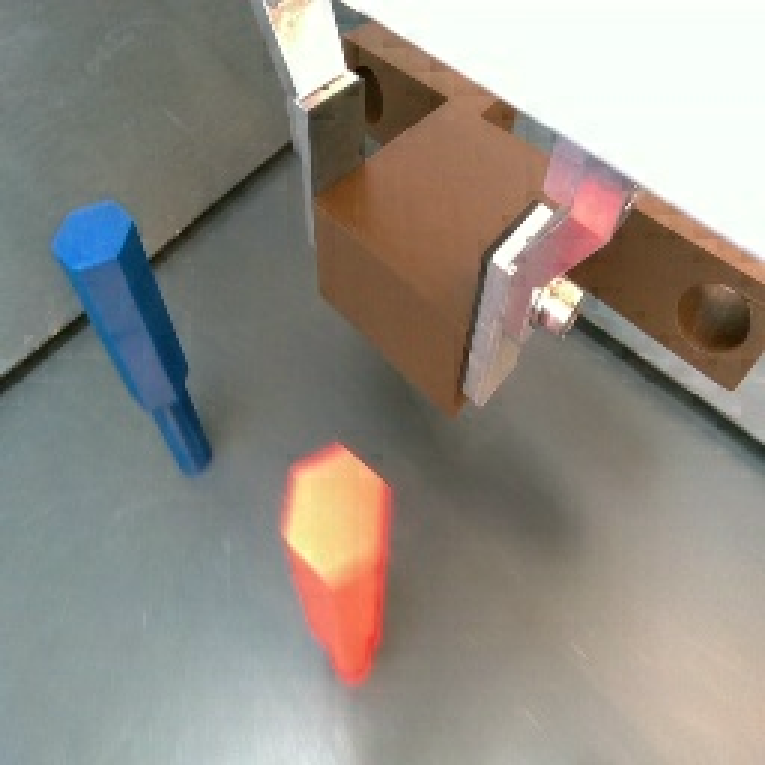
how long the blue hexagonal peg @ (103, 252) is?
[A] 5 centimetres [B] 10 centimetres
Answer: [B]
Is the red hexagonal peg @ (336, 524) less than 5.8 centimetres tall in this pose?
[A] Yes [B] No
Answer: [B]
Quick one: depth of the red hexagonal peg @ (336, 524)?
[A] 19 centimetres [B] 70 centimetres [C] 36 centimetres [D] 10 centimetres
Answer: [D]
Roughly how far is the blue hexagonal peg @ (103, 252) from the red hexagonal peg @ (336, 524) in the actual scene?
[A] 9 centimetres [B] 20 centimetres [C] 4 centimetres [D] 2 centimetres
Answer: [A]
